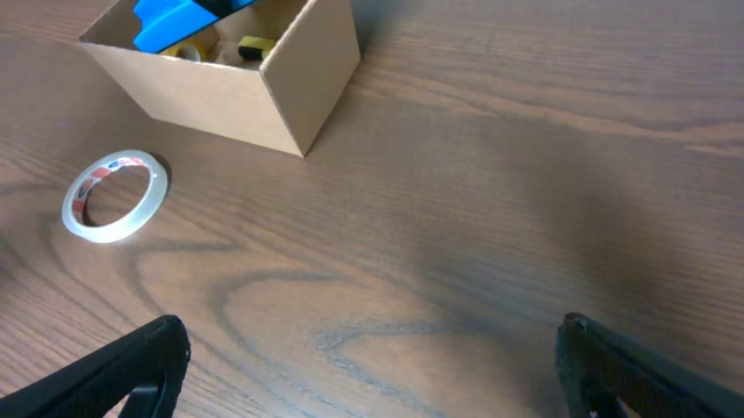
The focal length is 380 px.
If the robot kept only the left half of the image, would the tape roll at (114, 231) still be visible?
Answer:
yes
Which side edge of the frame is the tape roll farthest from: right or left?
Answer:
right
